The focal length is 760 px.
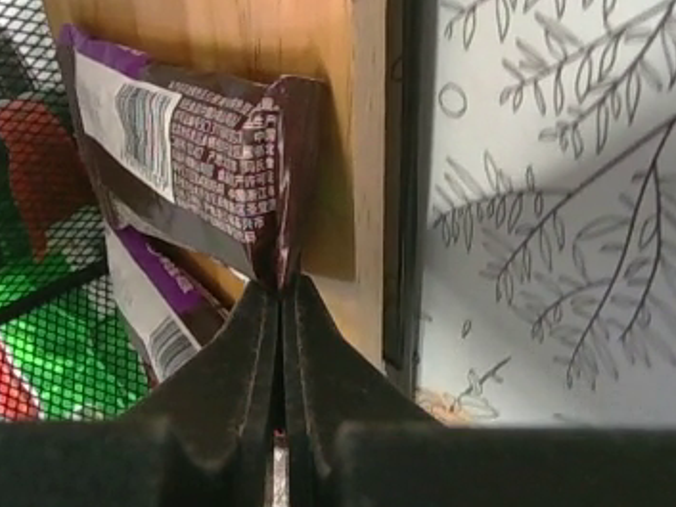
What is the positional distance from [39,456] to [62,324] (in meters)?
0.32

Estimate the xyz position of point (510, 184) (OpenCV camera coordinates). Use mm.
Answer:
(29, -12, 127)

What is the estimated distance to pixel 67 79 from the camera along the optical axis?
0.21m

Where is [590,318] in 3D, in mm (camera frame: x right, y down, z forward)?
(41, 10, 127)

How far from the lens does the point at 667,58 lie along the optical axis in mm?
94

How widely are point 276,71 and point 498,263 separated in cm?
5.4

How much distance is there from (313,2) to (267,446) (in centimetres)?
7.6

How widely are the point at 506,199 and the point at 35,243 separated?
21.5cm

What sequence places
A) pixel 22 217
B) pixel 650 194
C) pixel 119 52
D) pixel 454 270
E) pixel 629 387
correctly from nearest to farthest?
pixel 650 194 < pixel 629 387 < pixel 454 270 < pixel 119 52 < pixel 22 217

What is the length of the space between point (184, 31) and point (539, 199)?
8.5 centimetres

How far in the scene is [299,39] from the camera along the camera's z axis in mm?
127

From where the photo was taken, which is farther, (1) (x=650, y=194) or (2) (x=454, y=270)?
(2) (x=454, y=270)

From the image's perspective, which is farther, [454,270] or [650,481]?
[454,270]

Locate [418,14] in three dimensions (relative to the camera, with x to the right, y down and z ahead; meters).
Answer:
(0.013, -0.040, 0.123)

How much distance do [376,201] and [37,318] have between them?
240 millimetres

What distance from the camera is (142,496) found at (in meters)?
0.03

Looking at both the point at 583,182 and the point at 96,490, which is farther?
the point at 583,182

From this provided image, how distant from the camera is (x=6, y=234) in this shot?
0.920 feet

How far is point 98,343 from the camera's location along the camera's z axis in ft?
1.12

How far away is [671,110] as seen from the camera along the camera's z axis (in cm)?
9.7

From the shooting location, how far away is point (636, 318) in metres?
0.12

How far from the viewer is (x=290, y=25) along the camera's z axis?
0.417ft

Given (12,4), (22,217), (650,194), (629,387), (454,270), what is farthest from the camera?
(12,4)
